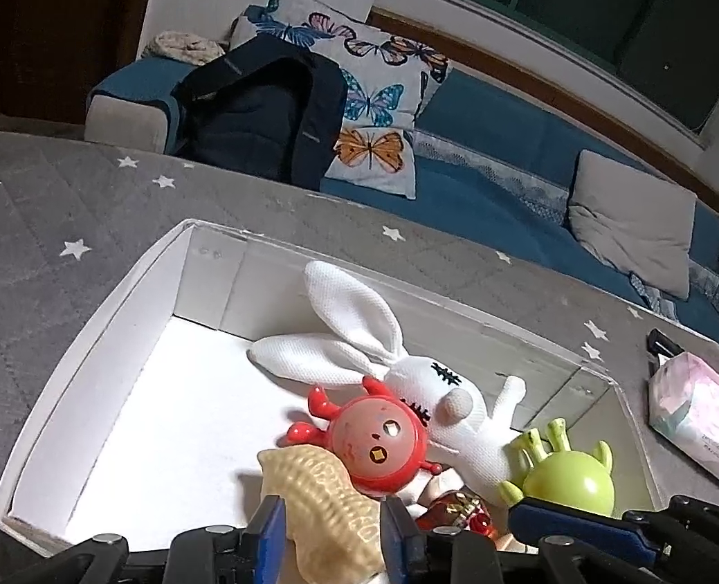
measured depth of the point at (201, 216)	0.41 m
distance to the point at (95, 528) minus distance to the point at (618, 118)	-2.14 m
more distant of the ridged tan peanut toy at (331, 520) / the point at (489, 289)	The point at (489, 289)
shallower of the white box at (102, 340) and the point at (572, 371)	The white box at (102, 340)
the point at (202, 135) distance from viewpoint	1.12 m
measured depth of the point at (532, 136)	1.79 m
